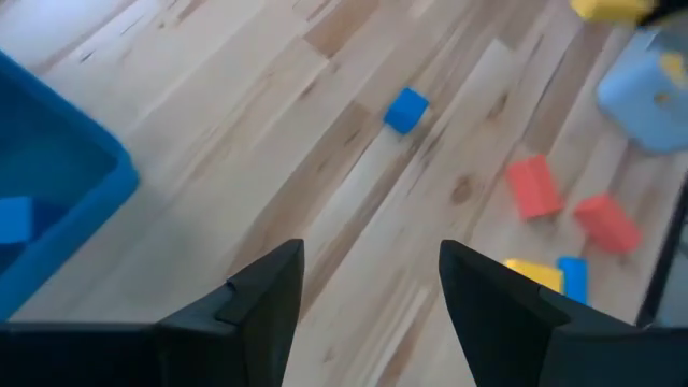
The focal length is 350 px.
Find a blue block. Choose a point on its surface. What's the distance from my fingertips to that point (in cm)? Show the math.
Where the fingertips would meet: at (378, 257), depth ≈ 11.0 cm
Blue block: at (406, 109), depth ≈ 34.6 cm
Ahead = object depth − fingertip depth = 34.6 − 11.0 = 23.6 cm
Right of the fingertips ≈ 5.0 cm
Down from the fingertips ≈ -10.6 cm
Total distance = √(ahead² + right² + down²) = √(23.6² + 5.0² + (-10.6)²) = 26.3 cm
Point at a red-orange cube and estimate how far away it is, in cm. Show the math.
Pixel: (529, 176)
Edges: (524, 160), (543, 214)
Size in pixels = √((543 − 524)² + (214 − 160)²) = 57 px
Actual size ≈ 5.9 cm
Distance from the camera = focal length × actual size / size in pixels = 350 × 5.9 / 57 = 36.2 cm
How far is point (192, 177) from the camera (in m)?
0.32
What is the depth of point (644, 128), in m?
0.43
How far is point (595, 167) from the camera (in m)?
0.42
